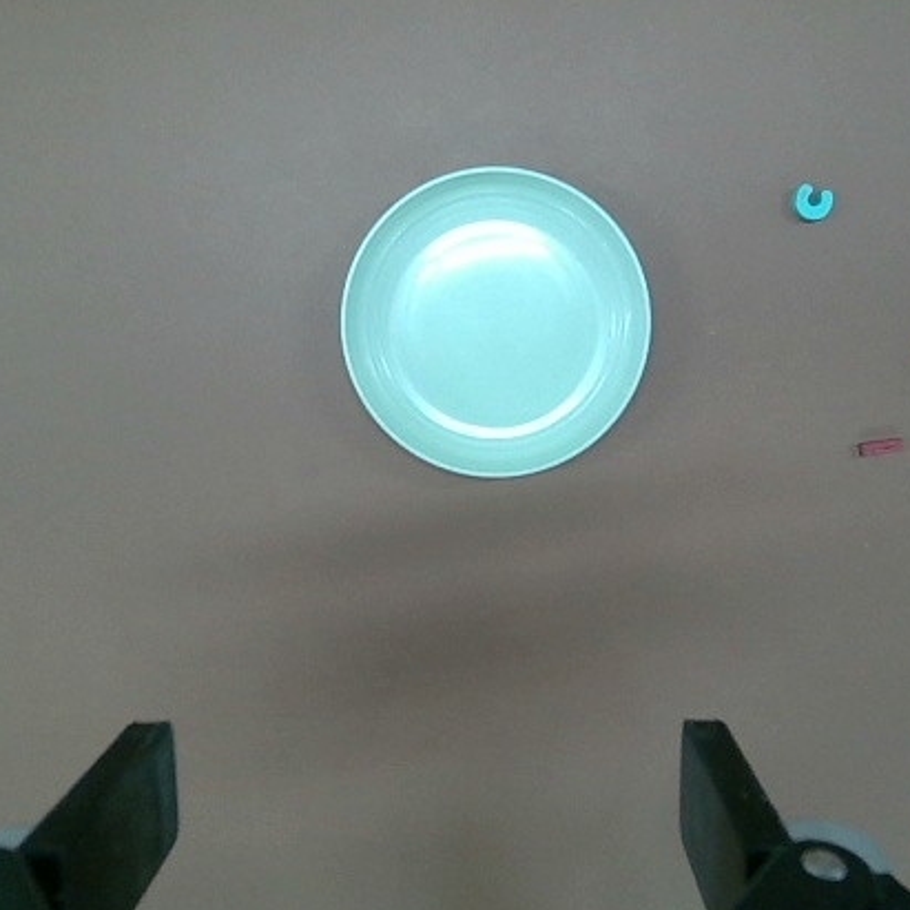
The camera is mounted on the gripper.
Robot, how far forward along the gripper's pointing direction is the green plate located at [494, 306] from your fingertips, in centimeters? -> about 40.9 centimeters
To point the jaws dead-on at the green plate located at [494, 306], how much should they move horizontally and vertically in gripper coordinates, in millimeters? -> right by 16 millimeters, up by 98 millimeters
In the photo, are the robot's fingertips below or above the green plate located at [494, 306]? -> below
